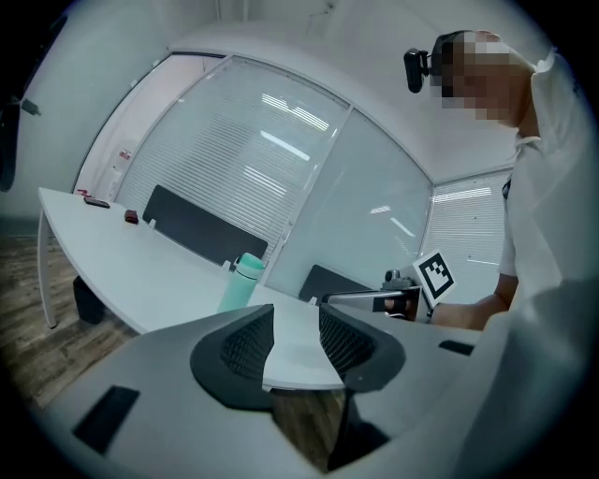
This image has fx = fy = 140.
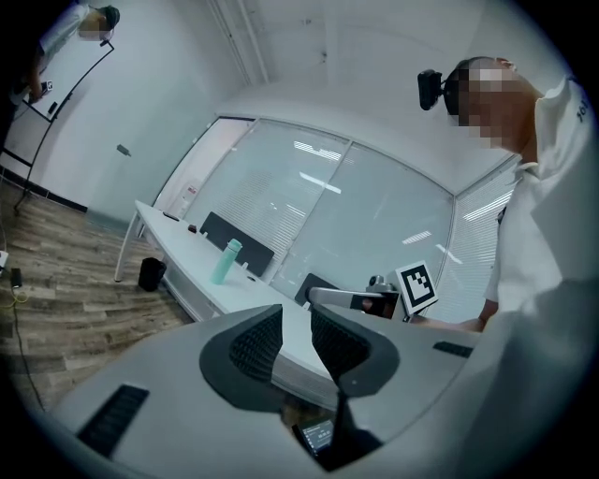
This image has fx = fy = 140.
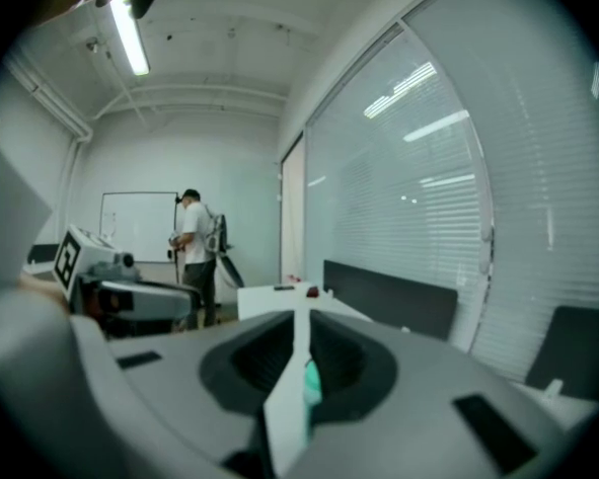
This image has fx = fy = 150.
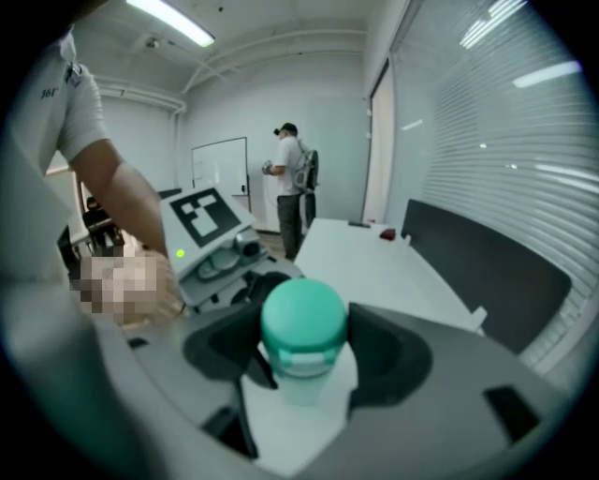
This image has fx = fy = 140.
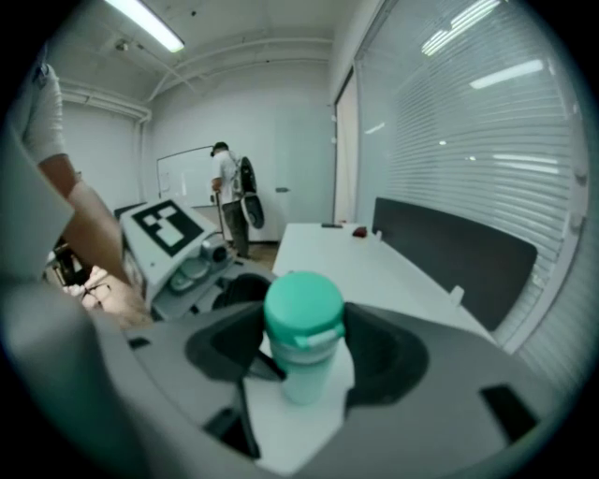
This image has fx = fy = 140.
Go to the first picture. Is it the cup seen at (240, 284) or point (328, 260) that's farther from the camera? point (328, 260)
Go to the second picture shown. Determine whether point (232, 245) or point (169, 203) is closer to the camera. point (232, 245)
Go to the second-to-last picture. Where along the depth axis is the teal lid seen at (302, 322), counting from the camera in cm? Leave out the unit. 7.4
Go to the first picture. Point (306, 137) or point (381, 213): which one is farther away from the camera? point (381, 213)
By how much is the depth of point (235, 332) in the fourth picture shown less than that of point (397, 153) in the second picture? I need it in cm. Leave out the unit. 116.2
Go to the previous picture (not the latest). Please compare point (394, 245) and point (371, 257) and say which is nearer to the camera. point (371, 257)
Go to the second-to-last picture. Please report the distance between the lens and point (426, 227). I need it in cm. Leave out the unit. 54.0
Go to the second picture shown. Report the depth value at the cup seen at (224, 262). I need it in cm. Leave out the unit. 62.0
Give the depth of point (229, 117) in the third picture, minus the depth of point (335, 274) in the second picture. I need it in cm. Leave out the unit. 113.1
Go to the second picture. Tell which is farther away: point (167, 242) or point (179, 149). point (179, 149)
